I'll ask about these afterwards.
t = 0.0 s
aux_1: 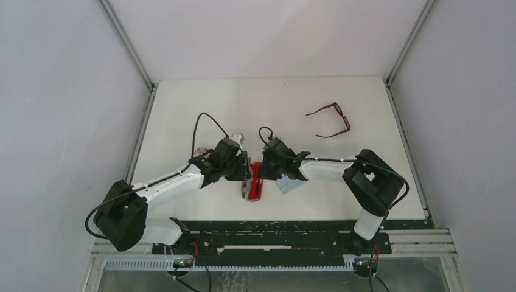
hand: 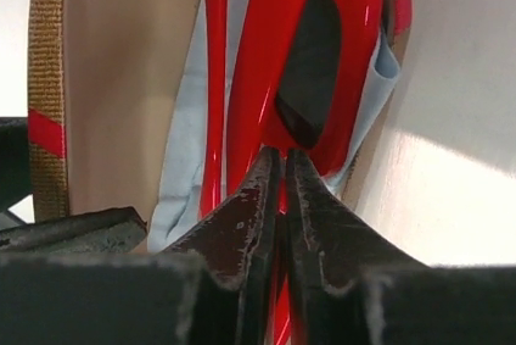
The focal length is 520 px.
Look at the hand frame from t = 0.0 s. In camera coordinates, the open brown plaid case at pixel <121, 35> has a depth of 5.0 in.
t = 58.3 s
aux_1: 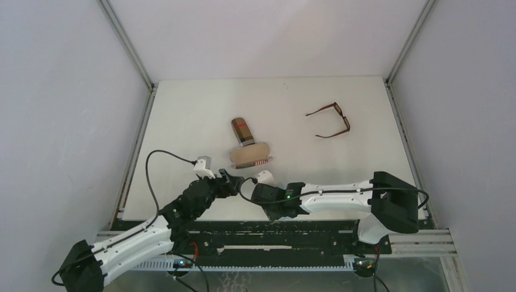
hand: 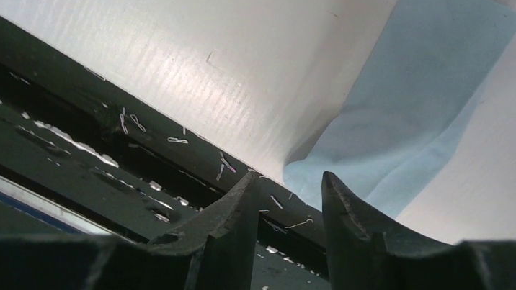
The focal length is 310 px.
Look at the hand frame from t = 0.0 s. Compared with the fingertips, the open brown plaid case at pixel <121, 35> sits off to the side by 1.5 in left.
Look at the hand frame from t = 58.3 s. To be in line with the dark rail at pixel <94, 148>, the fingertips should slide 4.3 in left.
